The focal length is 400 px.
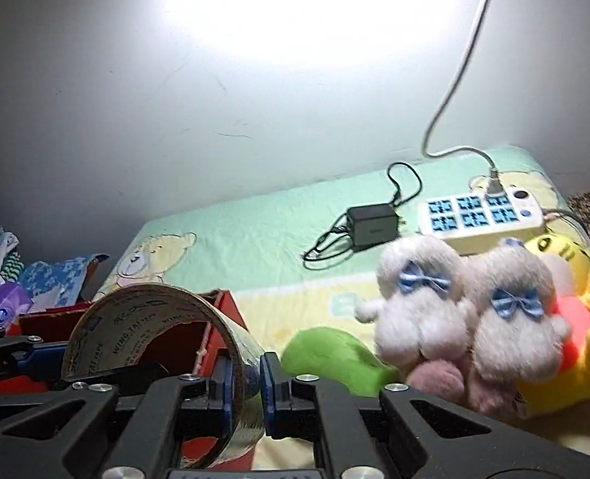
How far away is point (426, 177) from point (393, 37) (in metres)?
0.23

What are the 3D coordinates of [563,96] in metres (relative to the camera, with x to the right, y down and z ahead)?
(0.485, -0.256, 0.582)

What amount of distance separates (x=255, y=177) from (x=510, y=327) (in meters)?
0.57

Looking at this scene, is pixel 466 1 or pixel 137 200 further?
pixel 137 200

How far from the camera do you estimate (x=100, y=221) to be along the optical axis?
33.01 inches

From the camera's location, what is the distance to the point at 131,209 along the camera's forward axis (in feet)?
2.67

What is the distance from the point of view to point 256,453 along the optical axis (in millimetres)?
336

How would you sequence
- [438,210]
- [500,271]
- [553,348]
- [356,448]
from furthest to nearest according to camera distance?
[438,210], [500,271], [553,348], [356,448]

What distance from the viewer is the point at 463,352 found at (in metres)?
0.26

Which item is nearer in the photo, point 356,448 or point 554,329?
point 356,448

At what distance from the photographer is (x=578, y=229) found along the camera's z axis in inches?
17.42

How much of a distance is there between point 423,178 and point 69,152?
0.69m

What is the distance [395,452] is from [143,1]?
0.71m

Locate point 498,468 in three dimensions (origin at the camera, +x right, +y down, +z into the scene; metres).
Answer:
(0.035, 0.037, 0.055)

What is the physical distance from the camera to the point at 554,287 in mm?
270

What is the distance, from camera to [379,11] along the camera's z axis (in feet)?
1.82

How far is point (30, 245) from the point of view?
90.2cm

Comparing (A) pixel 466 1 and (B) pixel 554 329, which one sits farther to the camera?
(A) pixel 466 1

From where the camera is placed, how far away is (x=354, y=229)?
0.52 m

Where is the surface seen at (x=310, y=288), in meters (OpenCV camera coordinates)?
(0.020, 0.060, 0.512)

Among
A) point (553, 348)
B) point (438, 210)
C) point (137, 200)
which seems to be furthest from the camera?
point (137, 200)

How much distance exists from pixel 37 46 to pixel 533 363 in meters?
0.88

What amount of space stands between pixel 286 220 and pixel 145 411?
591mm
